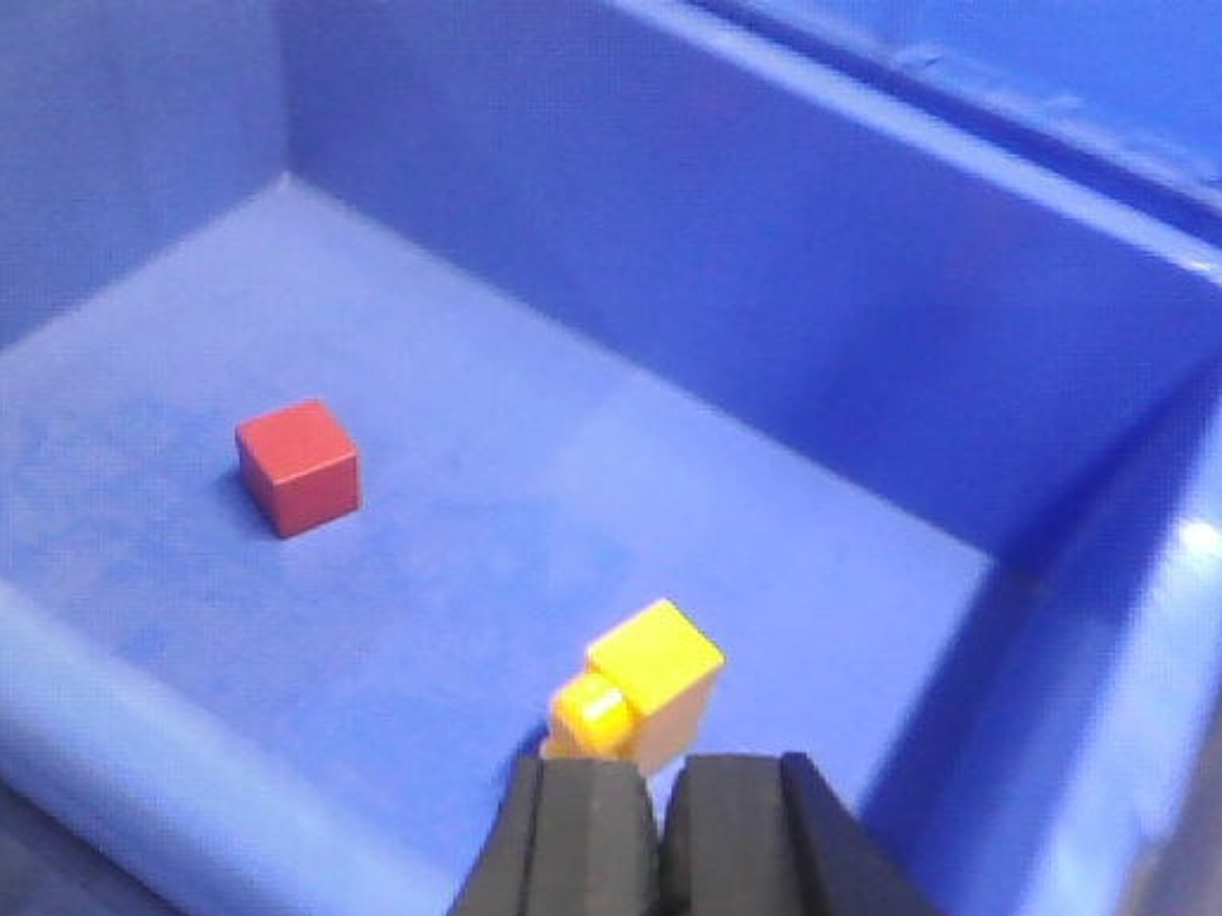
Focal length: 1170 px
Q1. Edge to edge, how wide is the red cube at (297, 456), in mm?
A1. 47 millimetres

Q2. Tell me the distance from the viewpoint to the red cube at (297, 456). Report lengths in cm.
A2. 44.9 centimetres

